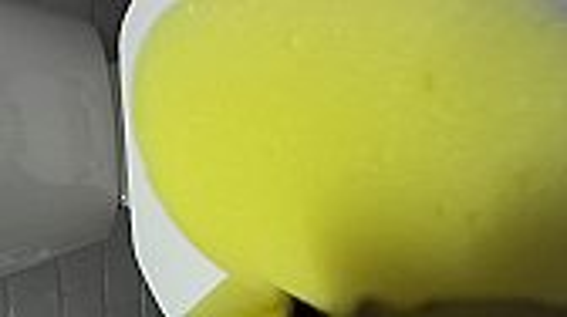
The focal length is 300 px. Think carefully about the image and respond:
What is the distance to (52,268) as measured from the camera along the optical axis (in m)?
0.58

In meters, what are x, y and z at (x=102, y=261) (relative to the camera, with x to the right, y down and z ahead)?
(-0.379, 0.221, 0.645)

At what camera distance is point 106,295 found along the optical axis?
2.183 feet

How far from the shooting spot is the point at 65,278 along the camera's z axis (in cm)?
59.7

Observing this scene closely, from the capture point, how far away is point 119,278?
0.68m

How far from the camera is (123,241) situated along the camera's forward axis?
66.7 centimetres

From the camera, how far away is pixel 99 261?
638 mm

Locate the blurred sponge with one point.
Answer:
(356, 143)

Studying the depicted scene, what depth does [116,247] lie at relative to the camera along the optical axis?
660mm

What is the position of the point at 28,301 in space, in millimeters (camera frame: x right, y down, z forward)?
(-473, 270, 560)

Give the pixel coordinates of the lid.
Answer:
(163, 247)

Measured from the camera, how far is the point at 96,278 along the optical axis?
2.103 feet
